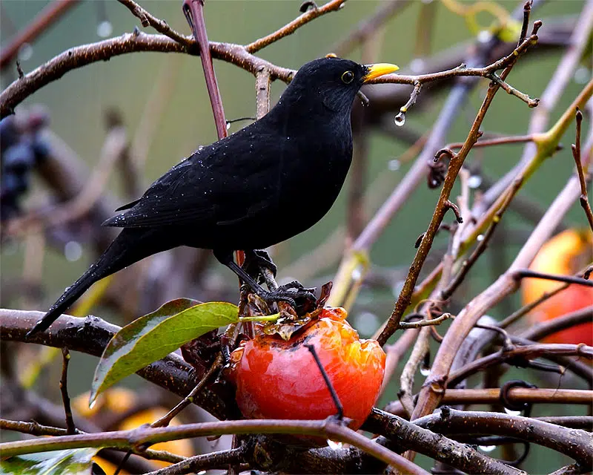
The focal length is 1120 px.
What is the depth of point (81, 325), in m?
0.549
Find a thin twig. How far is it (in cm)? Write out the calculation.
Pixel: (444, 197)
Edge pixels: (379, 342), (535, 24)
Size in the image = √((535 − 379)² + (342 − 24)²) = 354 px
Real size ≈ 15.8 cm
Distance = focal length × real size / size in the image = 1120 × 15.8 / 354 = 50.0 cm
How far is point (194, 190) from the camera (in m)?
0.680
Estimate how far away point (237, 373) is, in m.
0.502
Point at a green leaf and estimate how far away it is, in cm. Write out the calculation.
Pixel: (158, 337)
Edge pixels: (93, 380), (232, 304)
Size in the image = √((232 − 93)² + (380 − 304)²) = 158 px
Real size ≈ 6.6 cm
Distance = focal length × real size / size in the image = 1120 × 6.6 / 158 = 46.8 cm
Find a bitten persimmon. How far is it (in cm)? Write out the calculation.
Pixel: (302, 378)
Edge pixels: (233, 379), (383, 363)
Size in the image = √((383 − 233)² + (379 − 363)²) = 151 px
Real size ≈ 6.6 cm
Distance = focal length × real size / size in the image = 1120 × 6.6 / 151 = 49.0 cm
